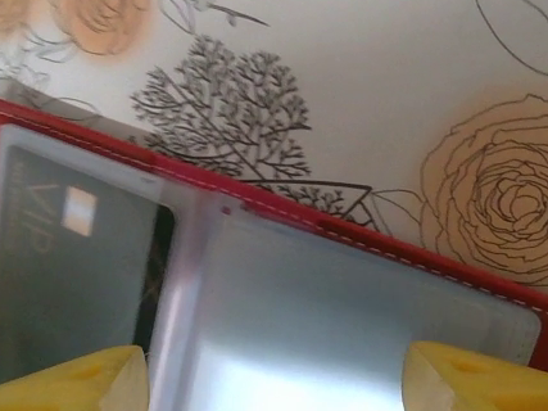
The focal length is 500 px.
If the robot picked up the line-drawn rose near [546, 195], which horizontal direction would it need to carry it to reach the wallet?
Left.
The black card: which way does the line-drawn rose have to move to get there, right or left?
Left.
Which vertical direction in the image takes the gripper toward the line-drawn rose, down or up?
Up.
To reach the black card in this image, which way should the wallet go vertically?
Up.
